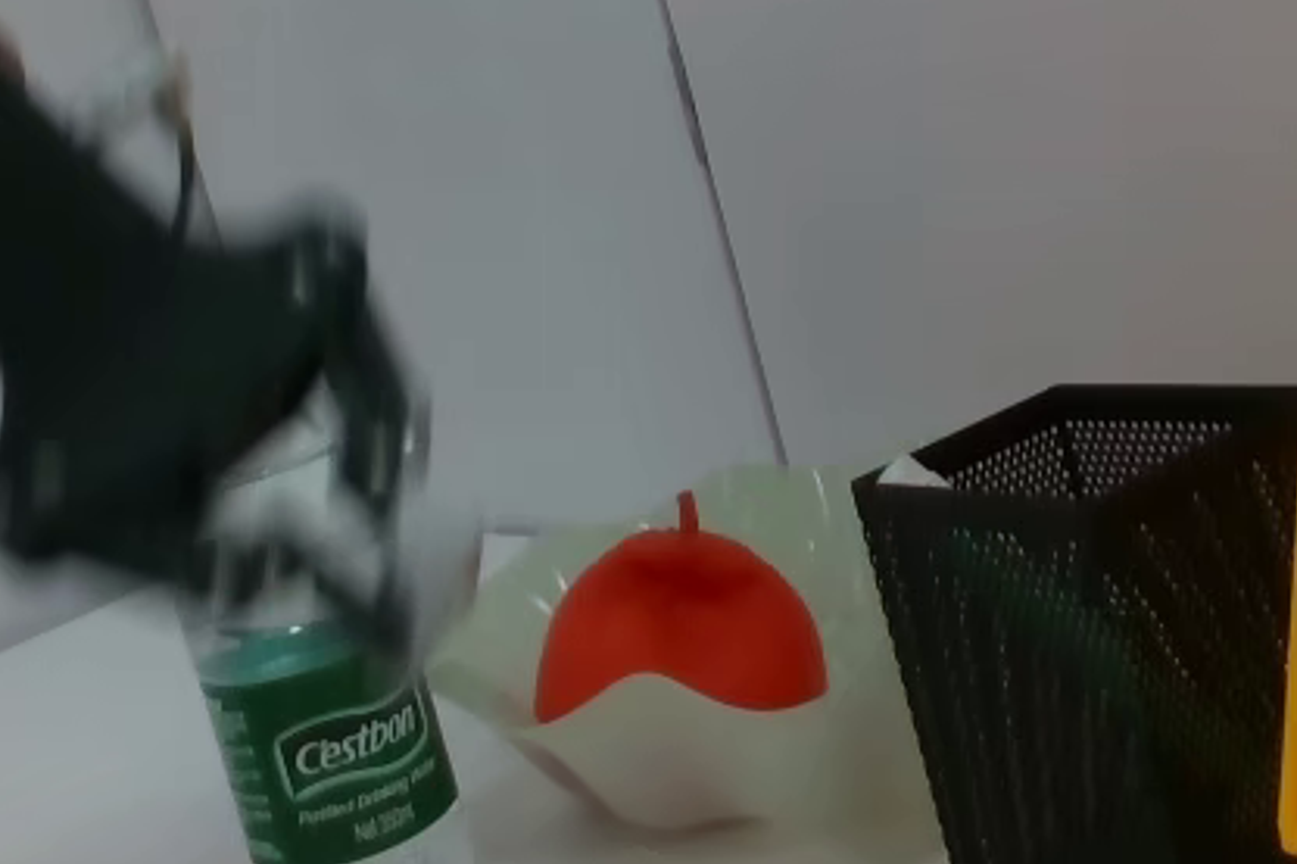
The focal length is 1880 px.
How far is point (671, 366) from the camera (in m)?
0.787
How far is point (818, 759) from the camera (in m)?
0.488
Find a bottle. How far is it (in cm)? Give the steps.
Pixel: (332, 750)
Opposite edges: (238, 805), (442, 748)
Apparent span = sqrt((442 - 238)**2 + (805 - 748)**2) = 212 px
Real span ~ 5.5 cm
Depth = focal length * real span / apparent span = 1880 * 5.5 / 212 = 48.8 cm
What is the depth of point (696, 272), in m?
0.758
